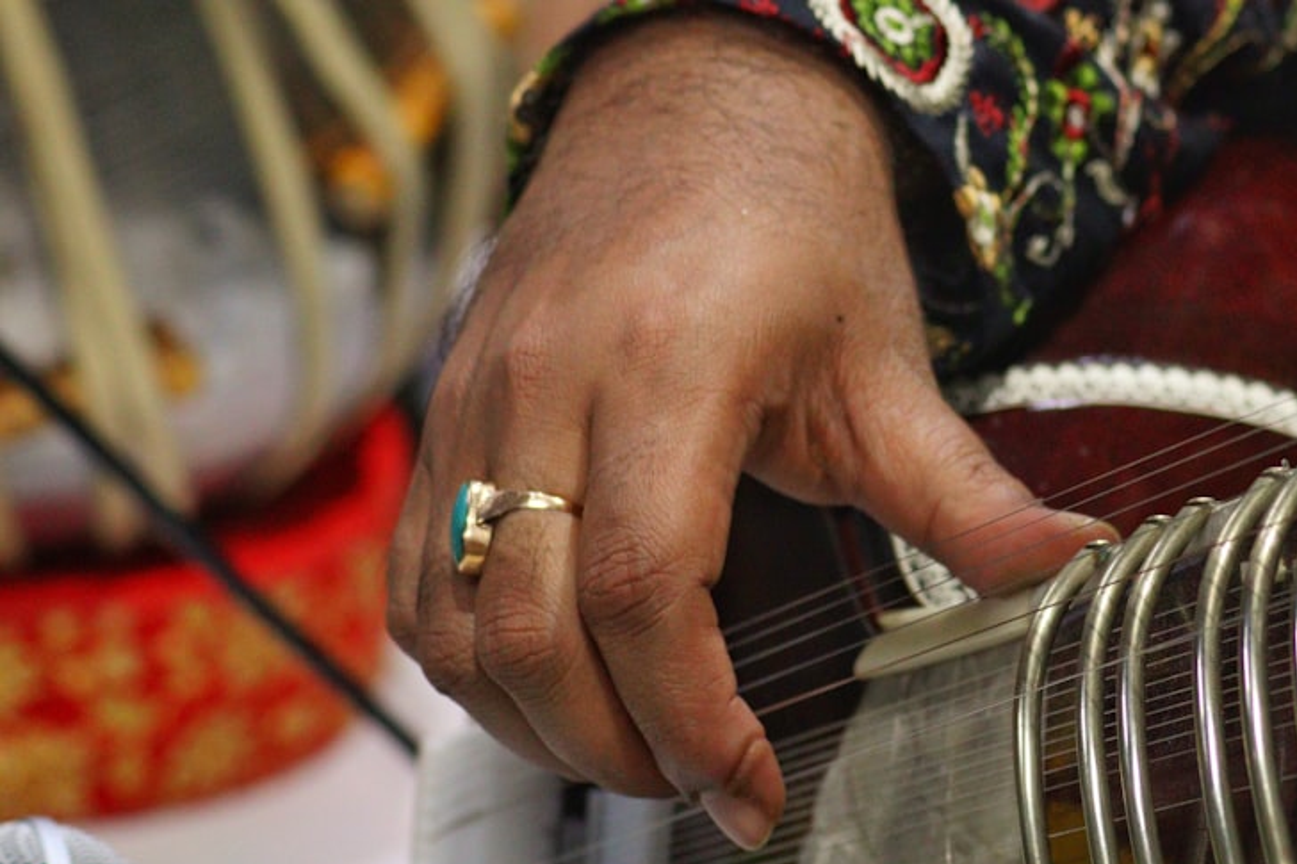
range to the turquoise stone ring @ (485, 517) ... 64.2 cm
